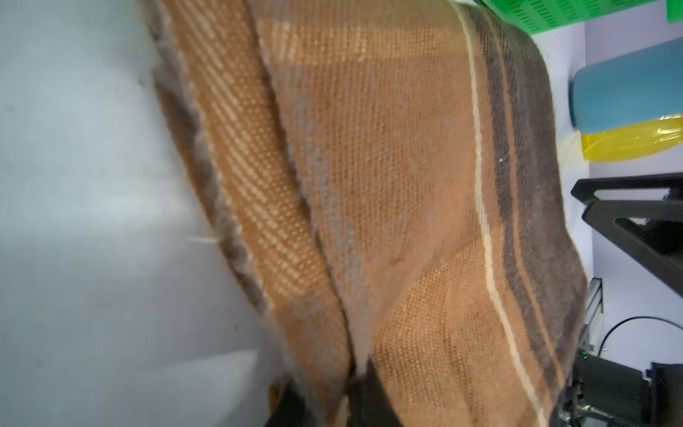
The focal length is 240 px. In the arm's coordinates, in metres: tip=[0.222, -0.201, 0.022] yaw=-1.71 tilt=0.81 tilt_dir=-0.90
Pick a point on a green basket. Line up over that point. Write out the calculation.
Green basket: pixel (534, 15)
Where the gripper would land: (324, 336)
Offset right in the picture: about 0.176 m
Offset up in the picture: about 0.204 m
Picture right, in the arm's axes = (cos(yaw), sin(yaw)) = (cos(-1.71), sin(-1.71)) = (-0.139, -0.990)
Picture up, in the arm's axes = (-sin(yaw), cos(yaw)) = (0.990, -0.139)
Move = offset right * picture right + offset up * picture up = 0.176 * (-0.139, -0.990) + 0.204 * (0.990, -0.139) = (0.177, -0.203) m
Target = tip + move = (0.222, -0.201) + (0.177, -0.203) = (0.399, -0.404) m
Distance to move = sqrt(0.177^2 + (-0.203)^2) = 0.269 m
Lined up before the move (within 0.02 m)? 0.269 >= 0.02, so no
